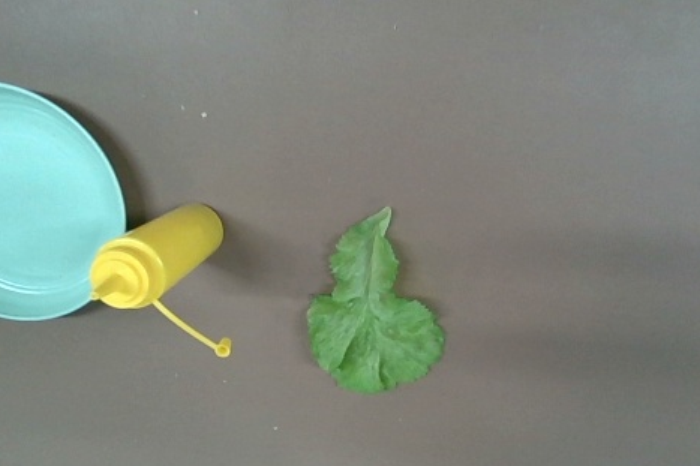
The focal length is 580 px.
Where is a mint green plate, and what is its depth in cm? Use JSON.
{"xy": [11, 197], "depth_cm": 49.1}
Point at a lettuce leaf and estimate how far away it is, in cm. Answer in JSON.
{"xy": [376, 339], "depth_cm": 52.1}
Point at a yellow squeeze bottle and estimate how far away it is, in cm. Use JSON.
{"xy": [141, 264], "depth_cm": 35.8}
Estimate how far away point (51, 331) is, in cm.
53.6
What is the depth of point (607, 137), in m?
0.471
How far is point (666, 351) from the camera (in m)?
0.528
